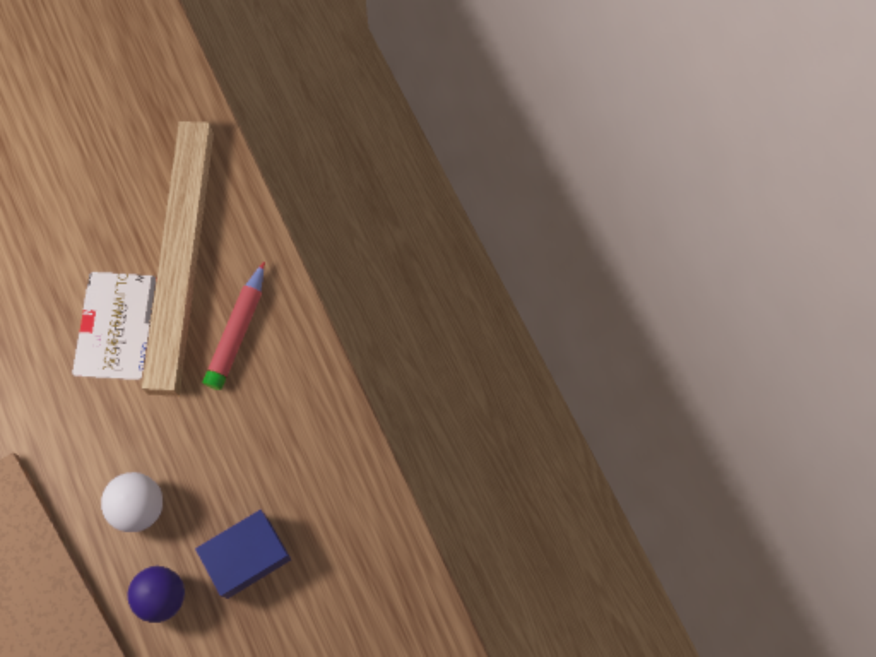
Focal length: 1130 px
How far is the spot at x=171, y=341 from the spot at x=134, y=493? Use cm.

12

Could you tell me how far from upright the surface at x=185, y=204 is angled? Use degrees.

90

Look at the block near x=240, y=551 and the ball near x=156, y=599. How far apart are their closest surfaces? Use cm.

2

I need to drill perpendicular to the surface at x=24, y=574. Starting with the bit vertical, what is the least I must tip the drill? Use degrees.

0

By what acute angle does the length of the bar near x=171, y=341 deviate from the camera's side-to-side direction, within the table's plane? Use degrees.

87

